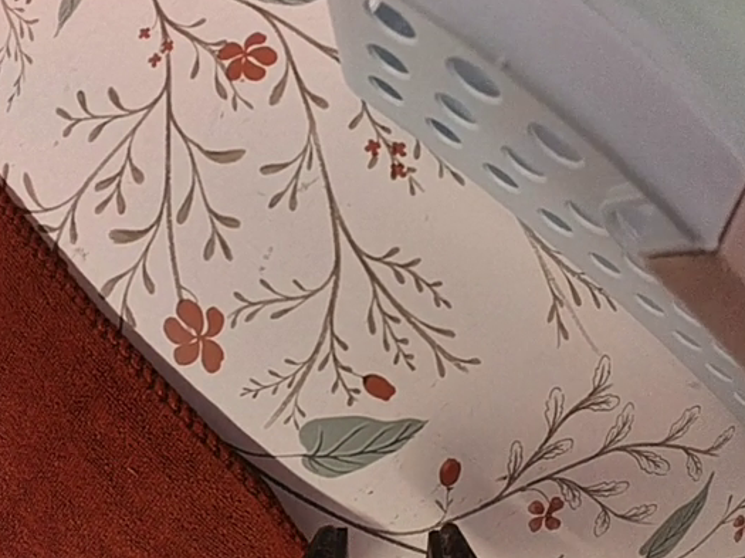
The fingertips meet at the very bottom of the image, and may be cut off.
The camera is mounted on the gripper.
Input: Determine the left-right offset of the red cloth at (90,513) from the fingertips.
Output: 9.0 cm to the left
Input: Along the approach direction, how far must the gripper still advance to reach the red cloth?
Output: approx. 1.7 cm
